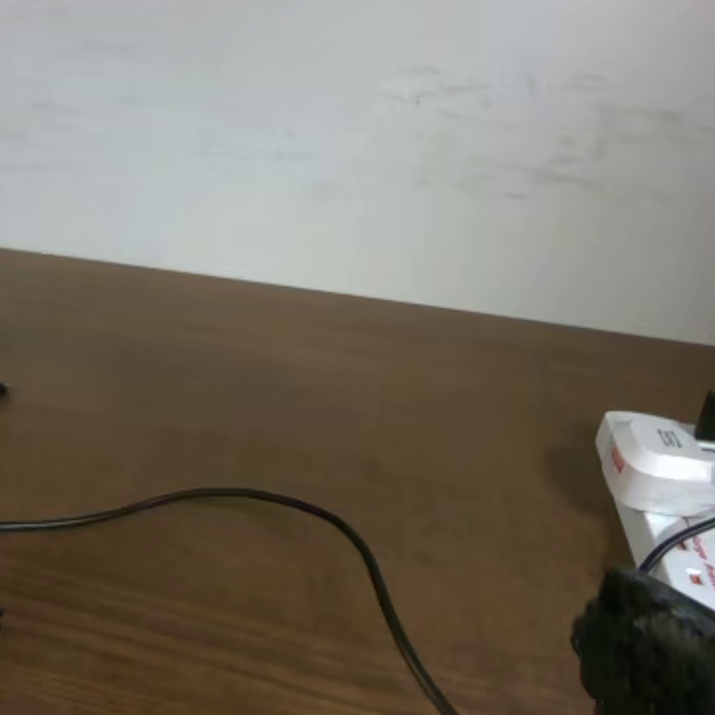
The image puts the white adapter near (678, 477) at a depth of 33 centimetres.
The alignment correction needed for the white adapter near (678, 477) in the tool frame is 20 centimetres right and 12 centimetres down.
